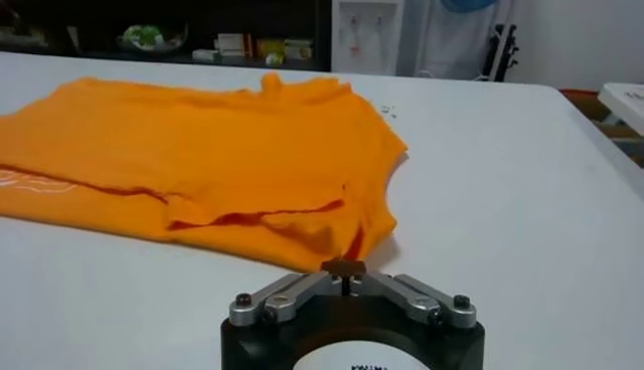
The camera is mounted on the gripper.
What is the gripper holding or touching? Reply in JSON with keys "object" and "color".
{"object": "shirt", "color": "orange"}

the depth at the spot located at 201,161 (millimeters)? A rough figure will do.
373 mm

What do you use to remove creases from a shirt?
An iron

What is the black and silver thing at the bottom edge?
It is a robot gripper.

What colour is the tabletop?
The tabletop is white.

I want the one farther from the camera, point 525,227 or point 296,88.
point 296,88

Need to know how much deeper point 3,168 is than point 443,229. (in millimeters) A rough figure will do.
65 mm

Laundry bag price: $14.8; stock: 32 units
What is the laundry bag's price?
$14.8

